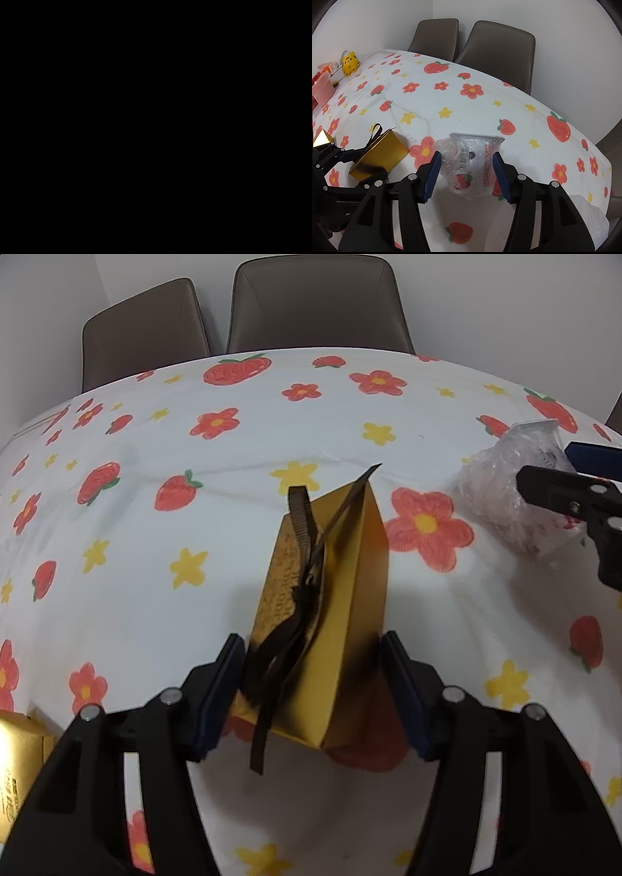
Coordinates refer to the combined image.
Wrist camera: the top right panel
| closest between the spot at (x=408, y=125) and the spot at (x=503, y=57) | spot at (x=408, y=125) |
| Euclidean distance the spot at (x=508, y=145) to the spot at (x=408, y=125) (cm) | 17 |
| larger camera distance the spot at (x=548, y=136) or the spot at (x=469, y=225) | spot at (x=548, y=136) |
